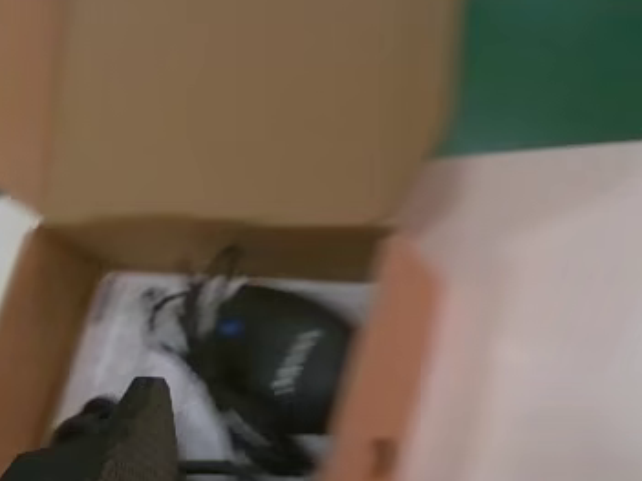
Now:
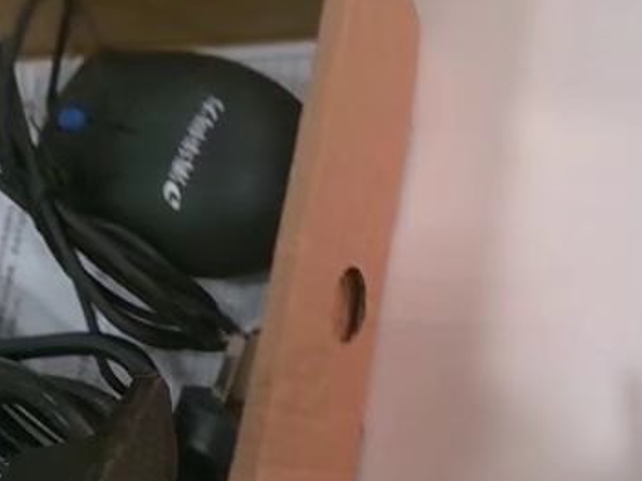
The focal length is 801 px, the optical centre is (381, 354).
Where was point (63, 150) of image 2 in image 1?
[222, 348]
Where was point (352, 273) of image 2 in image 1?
[381, 441]
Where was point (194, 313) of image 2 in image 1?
[289, 452]
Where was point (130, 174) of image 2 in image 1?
[263, 368]
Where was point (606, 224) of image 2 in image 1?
[539, 419]
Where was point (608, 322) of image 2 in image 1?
[535, 480]
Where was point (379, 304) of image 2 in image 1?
[402, 456]
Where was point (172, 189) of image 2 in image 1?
[289, 381]
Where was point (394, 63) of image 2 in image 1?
[418, 313]
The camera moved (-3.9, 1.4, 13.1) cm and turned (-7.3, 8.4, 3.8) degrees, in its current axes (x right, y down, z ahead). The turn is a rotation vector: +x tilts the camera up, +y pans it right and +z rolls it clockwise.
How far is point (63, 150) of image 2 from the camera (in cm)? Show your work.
Match in image 1: (222, 348)
Lens distortion: small
Corrected for the turn = (222, 348) rotated by (7.3, -8.4, -3.8) degrees = (90, 258)
Shift in y = 258 − 150 = 108 px
Pixels from centre = 258 − 354 = -96 px
Depth = (focal length × move down − pixels from centre × move ahead) / shift = (801 × 1.4 − (-96) × 13.1) / 108 = (1121.4 − (-1257.6)) / 108 = 2379 / 108 = 22.0 cm
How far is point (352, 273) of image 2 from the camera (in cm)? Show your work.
Match in image 1: (381, 441)
Lens distortion: small
Corrected for the turn = (381, 441) rotated by (7.3, -8.4, -3.8) degrees = (265, 343)
Shift in x = 265 − 352 = -87 px
Pixels from centre = 265 − 381 = -116 px
Depth = (focal length × move right − pixels from centre × move ahead) / shift = (801 × (-3.9) − (-116) × 13.1) / (-87) = (-3123.9 − (-1519.6)) / (-87) = -1604.3 / (-87) = 18.4 cm
